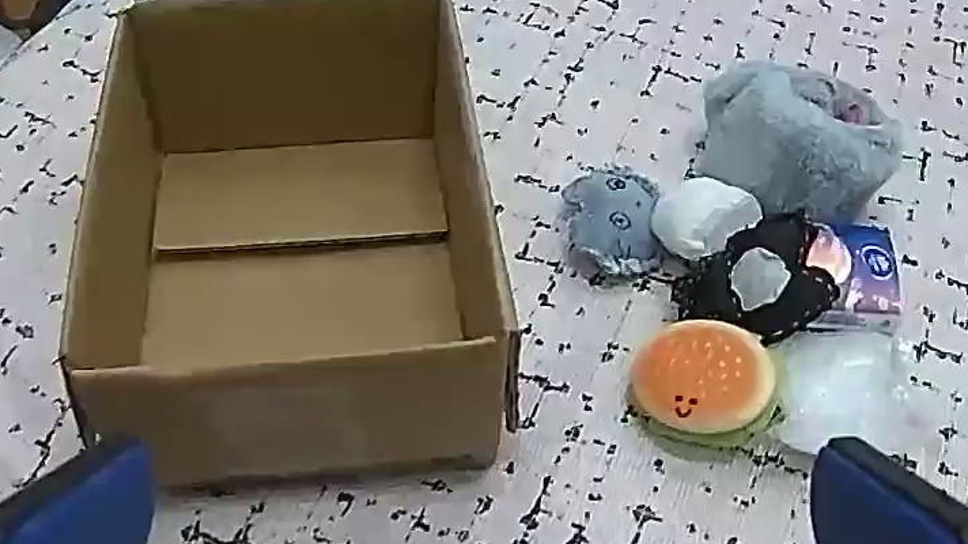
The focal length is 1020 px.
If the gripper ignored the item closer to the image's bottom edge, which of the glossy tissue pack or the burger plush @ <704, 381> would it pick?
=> the glossy tissue pack
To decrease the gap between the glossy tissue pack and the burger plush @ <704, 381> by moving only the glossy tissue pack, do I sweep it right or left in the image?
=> left
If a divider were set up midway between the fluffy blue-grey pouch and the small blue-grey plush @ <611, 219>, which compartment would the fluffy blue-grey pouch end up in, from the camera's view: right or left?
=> right
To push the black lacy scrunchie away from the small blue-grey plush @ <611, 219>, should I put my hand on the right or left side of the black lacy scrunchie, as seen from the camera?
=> left
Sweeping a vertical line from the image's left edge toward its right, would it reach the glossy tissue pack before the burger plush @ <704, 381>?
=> no
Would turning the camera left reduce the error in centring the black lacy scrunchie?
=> no
